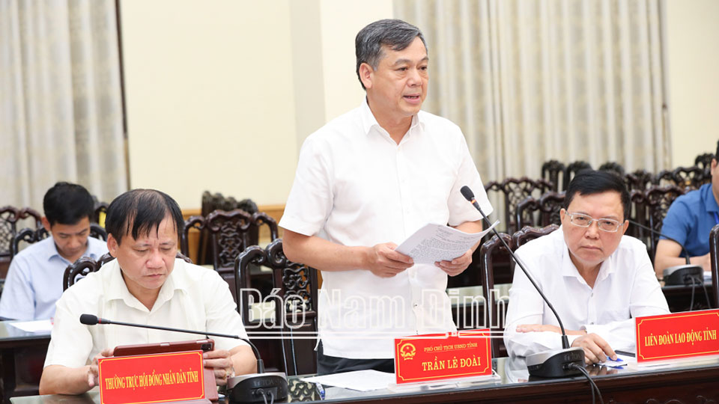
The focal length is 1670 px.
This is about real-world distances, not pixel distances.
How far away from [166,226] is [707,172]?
7165 millimetres

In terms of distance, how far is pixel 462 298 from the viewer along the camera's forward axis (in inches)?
220

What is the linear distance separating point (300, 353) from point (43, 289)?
1.58 meters

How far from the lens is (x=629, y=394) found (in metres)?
3.48

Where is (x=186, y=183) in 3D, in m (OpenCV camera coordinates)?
(-1.19, -0.13, 11.43)

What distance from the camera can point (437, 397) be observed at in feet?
10.7

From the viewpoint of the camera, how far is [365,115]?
4.04 meters

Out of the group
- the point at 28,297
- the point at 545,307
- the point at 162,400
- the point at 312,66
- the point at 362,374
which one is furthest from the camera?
the point at 312,66

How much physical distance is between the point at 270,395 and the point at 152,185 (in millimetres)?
8115

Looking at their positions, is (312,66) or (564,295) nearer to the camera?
(564,295)

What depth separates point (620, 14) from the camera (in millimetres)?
12547

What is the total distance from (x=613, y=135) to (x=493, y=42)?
1.30 meters

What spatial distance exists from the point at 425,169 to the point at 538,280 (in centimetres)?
60

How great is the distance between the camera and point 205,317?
3859 millimetres

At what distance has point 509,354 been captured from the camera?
4.23 meters

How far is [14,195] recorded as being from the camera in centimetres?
1063

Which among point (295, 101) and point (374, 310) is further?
point (295, 101)

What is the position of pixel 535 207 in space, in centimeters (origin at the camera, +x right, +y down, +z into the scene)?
(84, 3, 790)

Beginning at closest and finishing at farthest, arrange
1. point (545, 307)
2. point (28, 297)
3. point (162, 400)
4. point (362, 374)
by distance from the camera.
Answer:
point (162, 400) → point (362, 374) → point (545, 307) → point (28, 297)

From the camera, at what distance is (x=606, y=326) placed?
414 centimetres

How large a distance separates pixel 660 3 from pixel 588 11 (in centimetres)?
69

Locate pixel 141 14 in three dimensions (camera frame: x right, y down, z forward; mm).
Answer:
(-1460, -1259, 11187)
